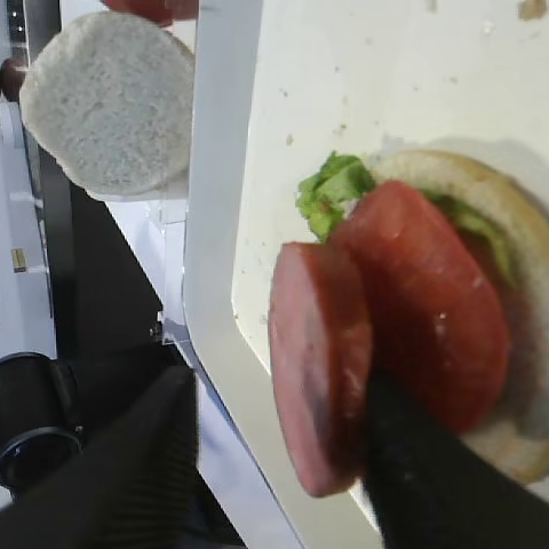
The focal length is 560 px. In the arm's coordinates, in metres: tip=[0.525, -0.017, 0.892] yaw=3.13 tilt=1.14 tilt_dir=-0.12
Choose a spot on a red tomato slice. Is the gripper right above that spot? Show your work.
Red tomato slice: at (426, 310)
Spot straight below the gripper: (302, 405)
Gap right in the picture ≈ 0.004 m
Gap up in the picture ≈ 0.019 m
Picture right, in the arm's axes = (cos(yaw), sin(yaw)) = (cos(3.13), sin(3.13)) = (-1.000, 0.012)
Picture up, in the arm's axes = (-sin(yaw), cos(yaw)) = (-0.012, -1.000)
Move = gap right × picture right + gap up × picture up = 0.004 × (-1.000, 0.012) + 0.019 × (-0.012, -1.000) = (-0.004, -0.019) m
Target = tip + move = (0.525, -0.017) + (-0.004, -0.019) = (0.521, -0.036) m
Distance to move = √((-0.004)² + (-0.019)²) = 0.019 m
Lined up (within 0.02 m)? 0.019 < 0.02, so yes
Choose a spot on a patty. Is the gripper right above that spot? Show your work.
Patty: at (321, 379)
Spot straight below the gripper: (302, 405)
Gap right in the picture ≈ 0.010 m
Gap up in the picture ≈ 0.012 m
Picture right, in the arm's axes = (cos(yaw), sin(yaw)) = (cos(3.13), sin(3.13)) = (-1.000, 0.012)
Picture up, in the arm's axes = (-sin(yaw), cos(yaw)) = (-0.012, -1.000)
Move = gap right × picture right + gap up × picture up = 0.010 × (-1.000, 0.012) + 0.012 × (-0.012, -1.000) = (-0.010, -0.012) m
Target = tip + move = (0.525, -0.017) + (-0.010, -0.012) = (0.515, -0.029) m
Distance to move = √((-0.010)² + (-0.012)²) = 0.016 m
Lined up (within 0.02 m)? 0.016 < 0.02, so yes
